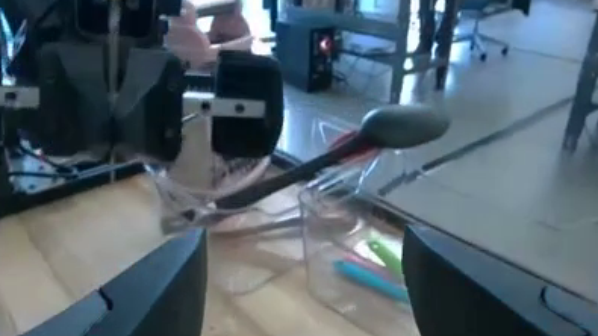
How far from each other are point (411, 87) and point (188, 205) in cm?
343.8

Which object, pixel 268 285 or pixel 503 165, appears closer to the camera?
pixel 268 285

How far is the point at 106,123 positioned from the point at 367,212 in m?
0.462

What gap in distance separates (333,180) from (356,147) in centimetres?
11.3

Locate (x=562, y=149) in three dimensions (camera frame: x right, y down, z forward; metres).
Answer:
(1.540, -0.111, 2.980)

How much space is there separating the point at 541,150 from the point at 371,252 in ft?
9.020

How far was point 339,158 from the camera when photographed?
1.868 ft

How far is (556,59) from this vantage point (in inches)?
181.47

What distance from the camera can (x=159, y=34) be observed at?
0.921ft

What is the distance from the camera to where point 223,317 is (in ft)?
1.520

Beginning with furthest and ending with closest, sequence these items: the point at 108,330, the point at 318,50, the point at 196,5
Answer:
the point at 318,50 > the point at 196,5 > the point at 108,330

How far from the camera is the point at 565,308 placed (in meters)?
0.072

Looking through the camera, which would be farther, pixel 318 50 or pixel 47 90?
pixel 318 50

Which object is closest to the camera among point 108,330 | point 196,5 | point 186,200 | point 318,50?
point 108,330

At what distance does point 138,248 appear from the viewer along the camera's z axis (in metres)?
0.555

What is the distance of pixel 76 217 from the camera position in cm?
61.0

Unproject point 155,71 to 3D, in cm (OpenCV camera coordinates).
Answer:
(-7.2, -4.8, 24.3)

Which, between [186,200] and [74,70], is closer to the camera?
[74,70]

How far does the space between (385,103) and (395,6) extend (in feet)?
2.263

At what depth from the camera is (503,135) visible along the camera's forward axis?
124.39 inches

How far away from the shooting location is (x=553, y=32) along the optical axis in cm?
469.6

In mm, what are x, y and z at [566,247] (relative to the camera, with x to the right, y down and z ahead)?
(1096, 326, 2084)

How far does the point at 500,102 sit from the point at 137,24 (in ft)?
12.415
